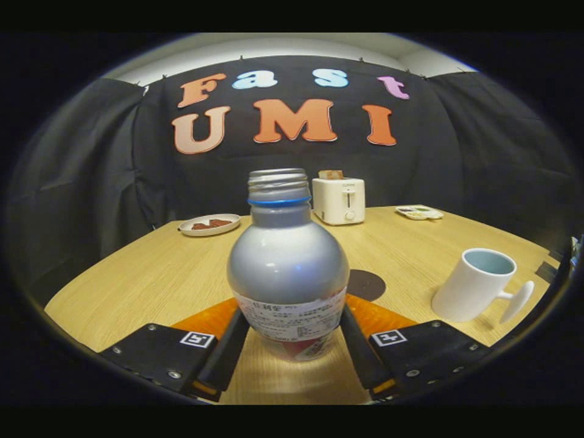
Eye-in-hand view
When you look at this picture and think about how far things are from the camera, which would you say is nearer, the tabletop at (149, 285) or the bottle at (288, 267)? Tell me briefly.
Closer: the bottle
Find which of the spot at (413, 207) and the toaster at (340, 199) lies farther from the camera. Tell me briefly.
Looks like the spot at (413, 207).
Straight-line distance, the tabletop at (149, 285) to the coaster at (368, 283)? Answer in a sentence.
My estimate is 0.349 m.
